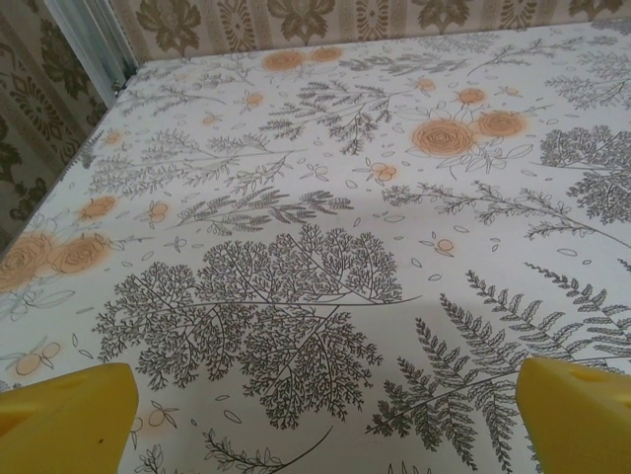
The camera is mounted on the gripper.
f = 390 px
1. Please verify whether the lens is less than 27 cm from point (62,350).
Yes
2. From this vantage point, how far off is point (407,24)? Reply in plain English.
Point (407,24) lies at roughly 39.4 cm from the camera.
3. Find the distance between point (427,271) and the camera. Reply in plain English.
In camera coordinates, point (427,271) has a depth of 19.4 cm.
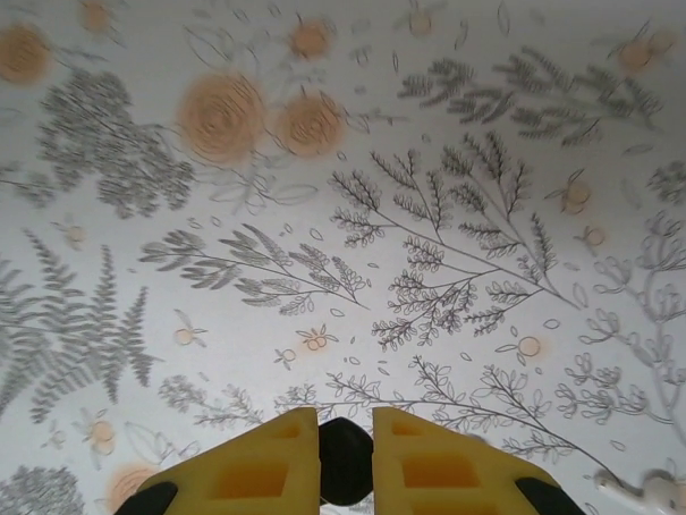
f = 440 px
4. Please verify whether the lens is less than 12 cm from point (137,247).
No
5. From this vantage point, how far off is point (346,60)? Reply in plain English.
Point (346,60) lies at roughly 19.6 cm from the camera.
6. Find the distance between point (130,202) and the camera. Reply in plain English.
In camera coordinates, point (130,202) has a depth of 21.1 cm.
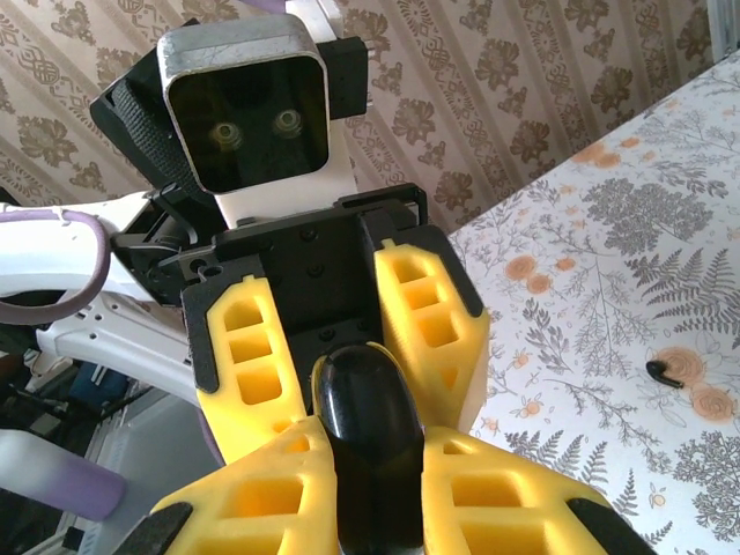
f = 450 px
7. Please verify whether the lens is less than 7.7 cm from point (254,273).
No
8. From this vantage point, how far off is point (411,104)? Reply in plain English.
Point (411,104) lies at roughly 65.6 cm from the camera.
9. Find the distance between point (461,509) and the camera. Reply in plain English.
In camera coordinates, point (461,509) has a depth of 6.1 cm.
